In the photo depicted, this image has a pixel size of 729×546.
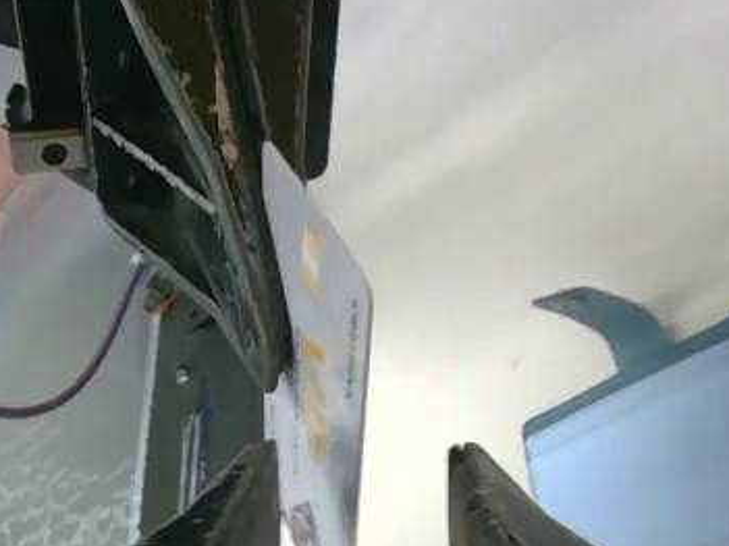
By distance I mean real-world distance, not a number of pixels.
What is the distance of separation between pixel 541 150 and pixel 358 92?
171 millimetres

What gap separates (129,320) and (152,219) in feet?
1.436

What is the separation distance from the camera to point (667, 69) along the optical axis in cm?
36.5

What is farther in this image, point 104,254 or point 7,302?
point 7,302

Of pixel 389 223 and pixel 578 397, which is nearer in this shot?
pixel 578 397

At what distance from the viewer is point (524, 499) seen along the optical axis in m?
0.113

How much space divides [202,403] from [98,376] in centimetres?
15.5

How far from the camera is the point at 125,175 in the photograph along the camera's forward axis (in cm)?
21.1

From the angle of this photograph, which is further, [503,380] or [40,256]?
[40,256]

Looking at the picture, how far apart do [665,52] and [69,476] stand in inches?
17.71

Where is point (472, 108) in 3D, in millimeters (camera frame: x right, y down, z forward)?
(53, -80, 450)

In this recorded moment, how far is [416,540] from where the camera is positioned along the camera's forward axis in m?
0.349

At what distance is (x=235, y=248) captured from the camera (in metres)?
0.171

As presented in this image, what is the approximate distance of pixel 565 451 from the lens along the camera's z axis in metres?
0.305

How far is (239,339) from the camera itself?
0.181m

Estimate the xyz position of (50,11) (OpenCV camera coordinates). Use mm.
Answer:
(-71, -59, 210)

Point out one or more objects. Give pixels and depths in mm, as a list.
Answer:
- card [322,395]: 156 mm
- holder [700,461]: 268 mm

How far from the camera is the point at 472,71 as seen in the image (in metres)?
0.464
